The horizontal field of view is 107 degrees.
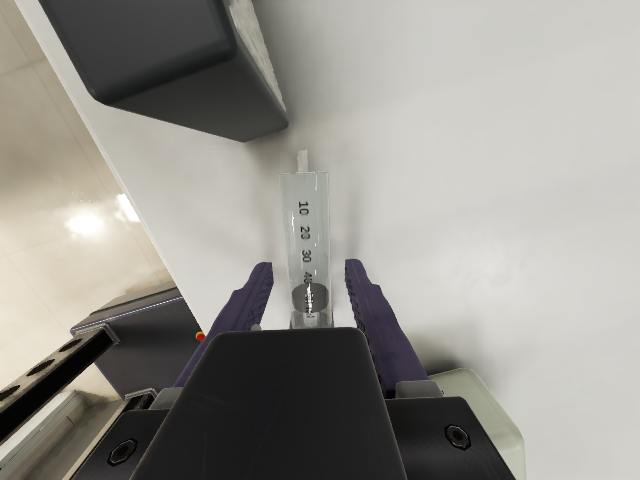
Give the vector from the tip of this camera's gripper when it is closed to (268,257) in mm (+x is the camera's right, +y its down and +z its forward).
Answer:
(-31, -9, 12)

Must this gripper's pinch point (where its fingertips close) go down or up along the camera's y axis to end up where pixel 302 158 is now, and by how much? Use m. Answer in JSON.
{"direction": "up", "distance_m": 0.071}

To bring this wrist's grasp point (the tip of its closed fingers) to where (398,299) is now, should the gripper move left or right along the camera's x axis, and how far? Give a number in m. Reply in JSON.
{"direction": "right", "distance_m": 0.072}

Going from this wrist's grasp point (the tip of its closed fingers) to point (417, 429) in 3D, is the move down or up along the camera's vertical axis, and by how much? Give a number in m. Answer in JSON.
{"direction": "down", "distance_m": 0.018}

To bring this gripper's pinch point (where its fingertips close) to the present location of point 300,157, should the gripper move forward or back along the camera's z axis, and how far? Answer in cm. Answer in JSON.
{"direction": "back", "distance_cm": 2.7}

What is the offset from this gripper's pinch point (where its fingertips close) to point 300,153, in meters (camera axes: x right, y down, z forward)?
(-0.004, -0.073, -0.027)

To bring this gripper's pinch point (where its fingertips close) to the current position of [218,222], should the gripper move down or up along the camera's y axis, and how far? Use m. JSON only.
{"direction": "up", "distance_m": 0.035}

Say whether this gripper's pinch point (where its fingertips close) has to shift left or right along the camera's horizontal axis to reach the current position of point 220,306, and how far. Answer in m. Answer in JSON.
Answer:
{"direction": "left", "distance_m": 0.073}

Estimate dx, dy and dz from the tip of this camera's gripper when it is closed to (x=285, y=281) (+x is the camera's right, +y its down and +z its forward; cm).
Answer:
(-1.9, 1.1, 1.9)

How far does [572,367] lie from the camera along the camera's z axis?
22.1 centimetres

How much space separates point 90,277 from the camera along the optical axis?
3.725ft

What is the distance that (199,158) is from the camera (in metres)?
0.156

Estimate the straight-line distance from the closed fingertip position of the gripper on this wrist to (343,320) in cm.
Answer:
6.2

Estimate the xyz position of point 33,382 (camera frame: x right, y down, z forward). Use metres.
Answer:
(-0.823, 0.409, 0.678)

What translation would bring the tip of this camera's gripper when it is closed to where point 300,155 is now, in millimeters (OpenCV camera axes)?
(-4, -72, -27)

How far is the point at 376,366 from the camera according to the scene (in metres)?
0.081

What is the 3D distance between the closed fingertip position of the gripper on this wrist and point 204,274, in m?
0.083
